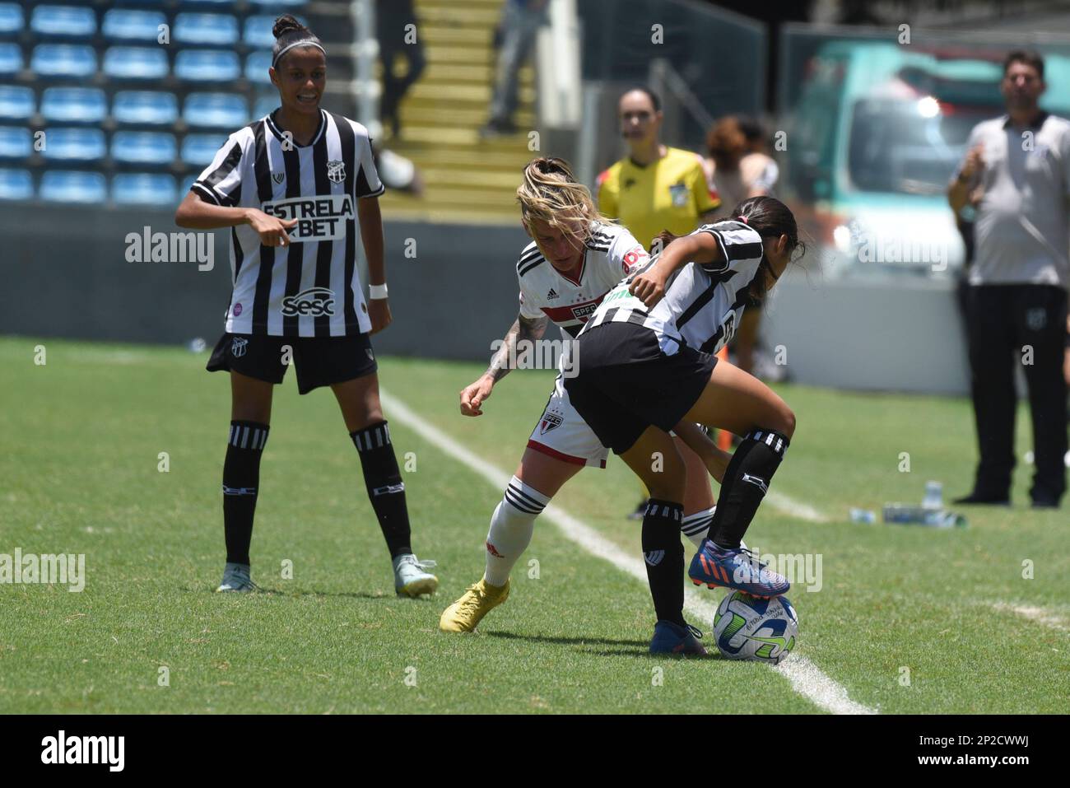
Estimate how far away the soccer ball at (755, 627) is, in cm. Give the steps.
Opposite edges: (712, 627), (798, 627)
Real size ≈ 28.6 cm
Size in the image = 798 − 712 = 86 px
Focal length ≈ 1650 px
Distance = focal length × real size / size in the image = 1650 × 28.6 / 86 = 548.7 cm
